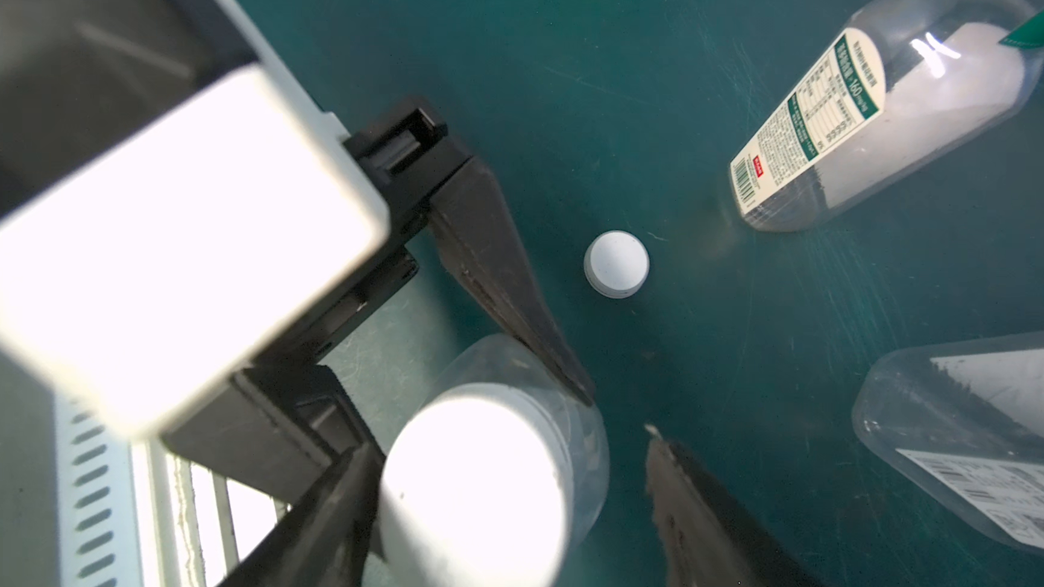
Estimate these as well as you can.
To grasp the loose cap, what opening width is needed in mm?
40 millimetres
